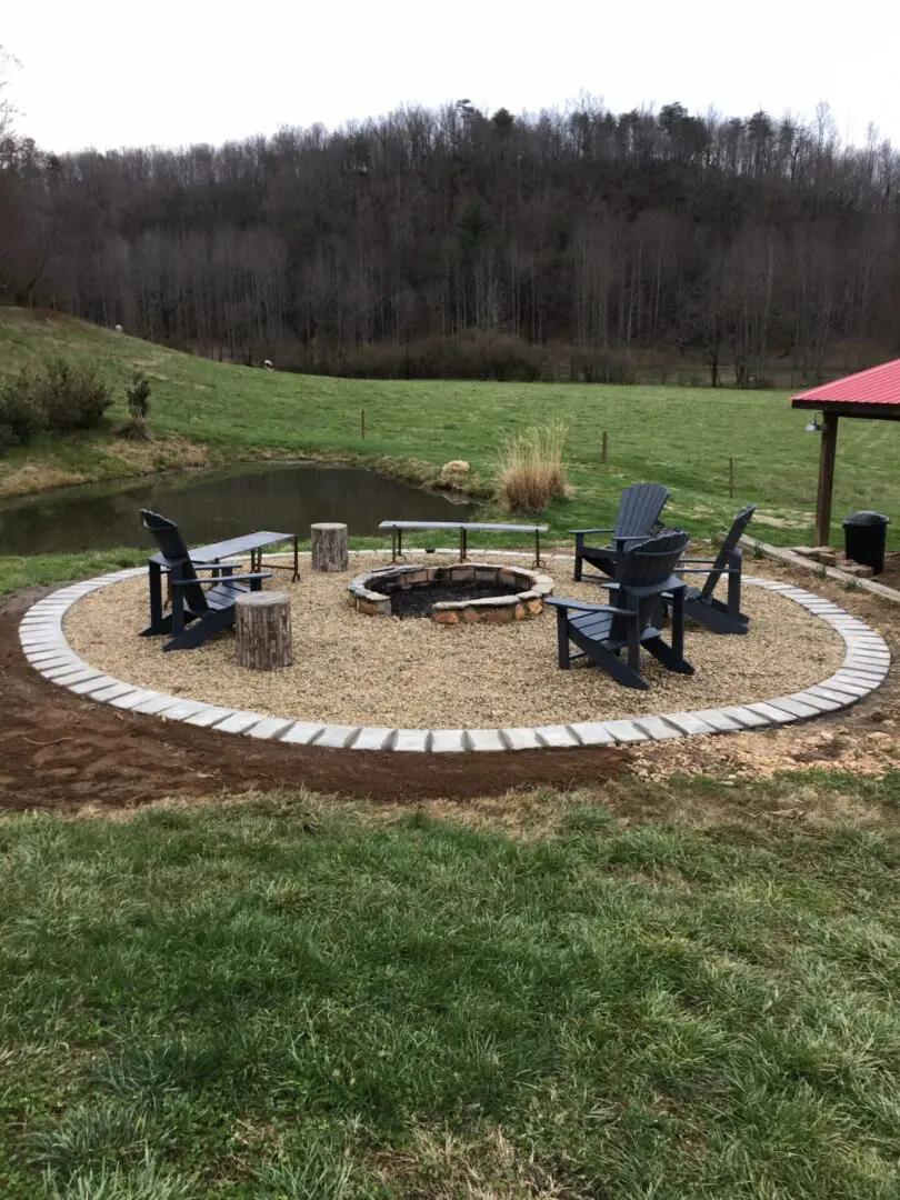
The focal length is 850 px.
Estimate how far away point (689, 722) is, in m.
3.896
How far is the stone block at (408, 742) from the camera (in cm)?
369.3
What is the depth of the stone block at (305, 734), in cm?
376.0
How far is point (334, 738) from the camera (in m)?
3.730
